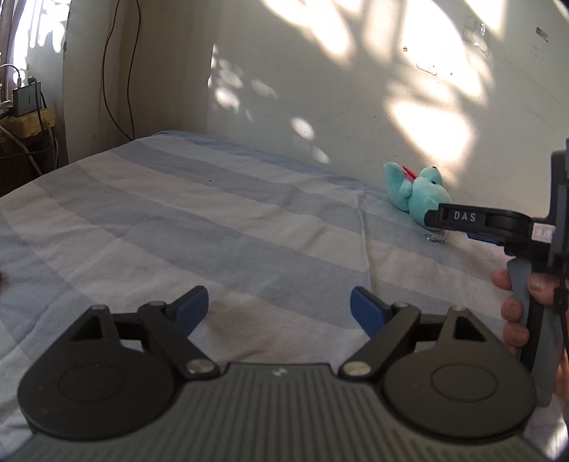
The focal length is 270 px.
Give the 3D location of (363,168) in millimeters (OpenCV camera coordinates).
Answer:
(135, -94, 395)

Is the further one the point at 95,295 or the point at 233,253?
the point at 233,253

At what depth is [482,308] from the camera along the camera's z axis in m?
0.19

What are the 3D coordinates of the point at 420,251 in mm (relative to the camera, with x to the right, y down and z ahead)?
(149, 24, 250)

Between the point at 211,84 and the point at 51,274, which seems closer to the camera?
the point at 51,274

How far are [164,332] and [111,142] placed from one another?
54.7 centimetres

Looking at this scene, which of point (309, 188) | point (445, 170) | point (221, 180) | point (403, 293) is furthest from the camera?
point (445, 170)

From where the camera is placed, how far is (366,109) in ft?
1.14

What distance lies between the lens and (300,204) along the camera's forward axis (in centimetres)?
28.2

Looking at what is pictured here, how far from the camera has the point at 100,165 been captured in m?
0.28

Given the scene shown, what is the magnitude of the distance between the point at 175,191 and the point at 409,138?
1.087 ft

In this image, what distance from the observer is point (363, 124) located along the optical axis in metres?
0.36

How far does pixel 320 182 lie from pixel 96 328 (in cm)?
31.4

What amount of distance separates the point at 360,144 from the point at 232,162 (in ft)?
0.64

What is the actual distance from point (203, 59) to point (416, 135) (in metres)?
0.37

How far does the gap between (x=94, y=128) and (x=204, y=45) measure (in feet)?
0.91

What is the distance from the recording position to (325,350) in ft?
0.46

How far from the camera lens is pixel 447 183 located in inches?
14.17

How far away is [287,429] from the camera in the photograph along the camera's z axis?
0.04 meters

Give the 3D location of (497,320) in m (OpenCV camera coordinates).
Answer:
(0.206, 0.087, 0.174)

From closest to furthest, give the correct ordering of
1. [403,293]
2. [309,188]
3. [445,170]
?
[403,293], [309,188], [445,170]

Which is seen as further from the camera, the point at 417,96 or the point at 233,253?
the point at 417,96

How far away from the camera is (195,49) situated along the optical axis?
36.4 cm
